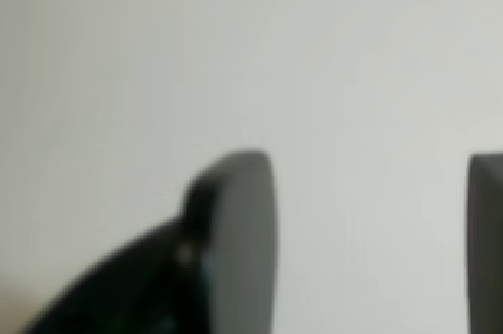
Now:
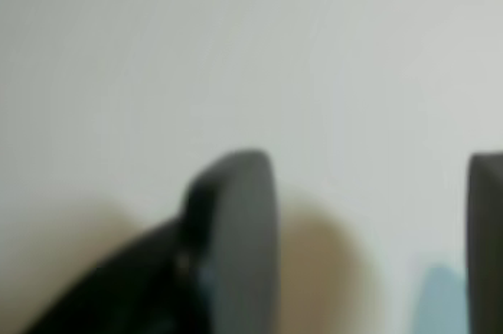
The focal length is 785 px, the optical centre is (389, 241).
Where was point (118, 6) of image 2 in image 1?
[165, 200]
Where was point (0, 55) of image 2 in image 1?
[57, 233]
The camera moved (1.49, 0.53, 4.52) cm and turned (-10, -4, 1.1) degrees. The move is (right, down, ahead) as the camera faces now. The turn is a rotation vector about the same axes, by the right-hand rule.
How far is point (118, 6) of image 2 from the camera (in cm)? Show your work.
Same point in image 1: (165, 200)
Lens distortion: small
Corrected for the turn = (165, 200) rotated by (10, 4, -1.1) degrees = (217, 66)
Shift in x = 217 − 118 = 99 px
Pixels from centre = 217 − 389 = -172 px
Depth = (focal length × move right − pixels from centre × move ahead) ÷ shift = (785 × 1.49 − (-172) × 4.52) ÷ 99 = (1169.65 − (-777.44)) ÷ 99 = 1947.09 ÷ 99 = 19.7 cm
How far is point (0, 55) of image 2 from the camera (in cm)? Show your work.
Same point in image 1: (57, 233)
Lens distortion: small
Corrected for the turn = (57, 233) rotated by (10, 4, -1.1) degrees = (114, 102)
Shift in x = 114 − 0 = 114 px
Pixels from centre = 114 − 389 = -275 px
Depth = (focal length × move right − pixels from centre × move ahead) ÷ shift = (785 × 1.49 − (-275) × 4.52) ÷ 114 = (1169.65 − (-1243)) ÷ 114 = 2412.65 ÷ 114 = 21.2 cm
